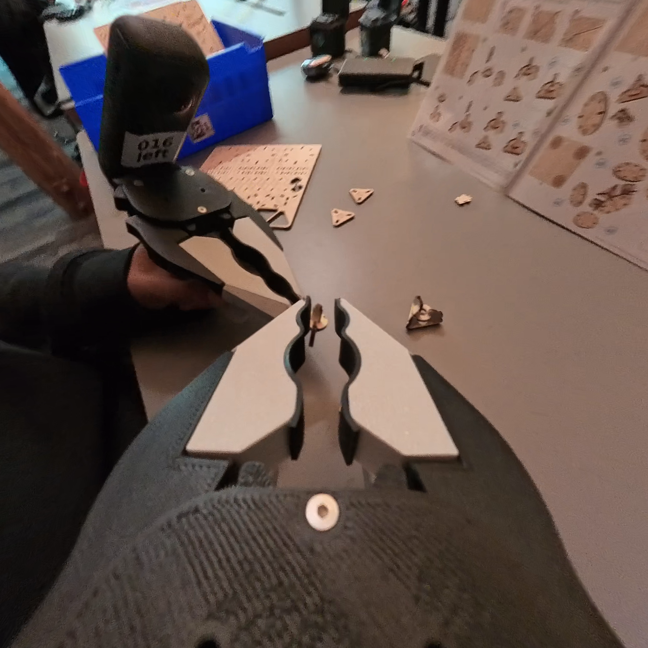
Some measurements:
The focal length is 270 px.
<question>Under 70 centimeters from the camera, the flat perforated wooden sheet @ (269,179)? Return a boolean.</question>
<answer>true</answer>
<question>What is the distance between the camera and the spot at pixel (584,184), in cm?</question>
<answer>26.2 centimeters</answer>
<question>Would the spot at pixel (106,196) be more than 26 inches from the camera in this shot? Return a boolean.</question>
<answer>false</answer>
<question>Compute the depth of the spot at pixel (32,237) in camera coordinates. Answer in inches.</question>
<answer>62.5 inches</answer>
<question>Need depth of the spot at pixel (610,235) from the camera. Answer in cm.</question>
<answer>25.9 centimeters</answer>
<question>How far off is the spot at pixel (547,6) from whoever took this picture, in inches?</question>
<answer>9.9 inches</answer>
